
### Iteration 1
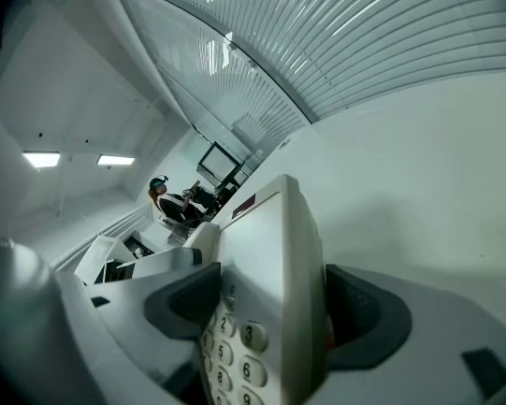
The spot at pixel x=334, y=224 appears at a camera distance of 0.145 m.
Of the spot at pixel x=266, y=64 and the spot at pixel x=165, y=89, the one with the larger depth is the spot at pixel x=165, y=89.
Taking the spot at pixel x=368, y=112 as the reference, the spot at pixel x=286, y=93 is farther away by 0.219 m.

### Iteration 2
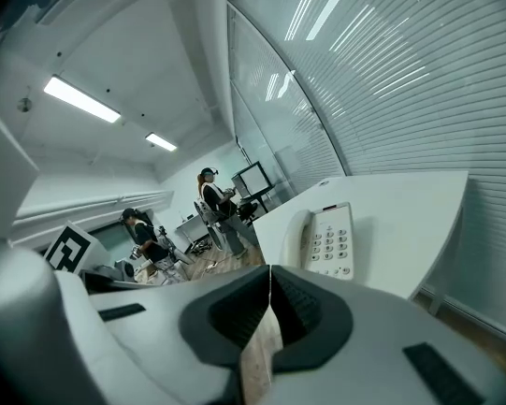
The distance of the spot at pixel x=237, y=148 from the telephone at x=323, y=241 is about 4.896 m.
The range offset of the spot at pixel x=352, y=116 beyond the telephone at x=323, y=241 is 0.191 m.
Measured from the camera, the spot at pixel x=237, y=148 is 4.714 m away.
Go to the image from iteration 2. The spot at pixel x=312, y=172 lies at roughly 1.096 m from the camera.
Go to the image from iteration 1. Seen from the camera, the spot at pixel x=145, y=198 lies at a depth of 4.125 m.
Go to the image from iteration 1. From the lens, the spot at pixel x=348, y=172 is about 0.176 m away.
